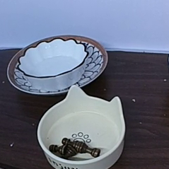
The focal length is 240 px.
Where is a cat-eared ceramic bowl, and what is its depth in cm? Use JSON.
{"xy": [105, 158], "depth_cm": 30.3}
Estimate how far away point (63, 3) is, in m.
0.543
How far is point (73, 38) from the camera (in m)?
0.507
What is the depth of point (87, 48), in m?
0.512
